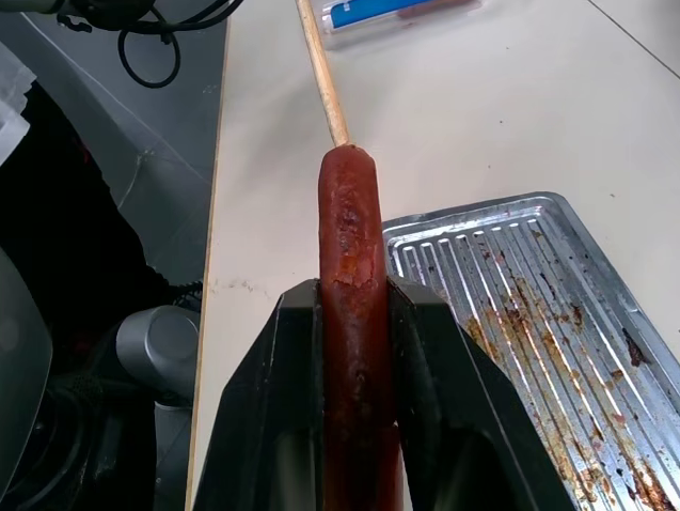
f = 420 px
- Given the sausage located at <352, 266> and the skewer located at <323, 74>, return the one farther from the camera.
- The skewer is the more distant one.
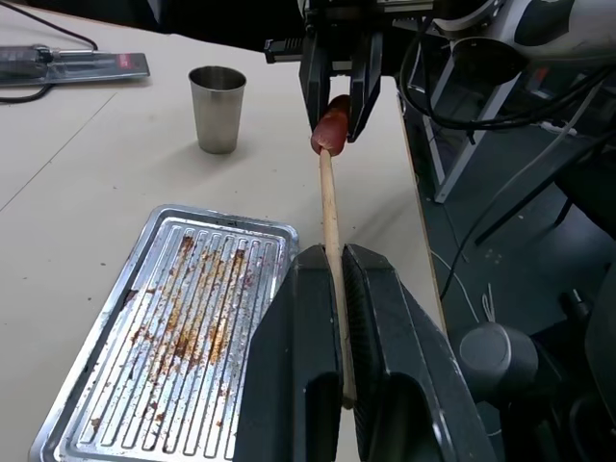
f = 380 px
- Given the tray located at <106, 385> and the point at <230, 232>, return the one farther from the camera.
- The point at <230, 232> is the more distant one.
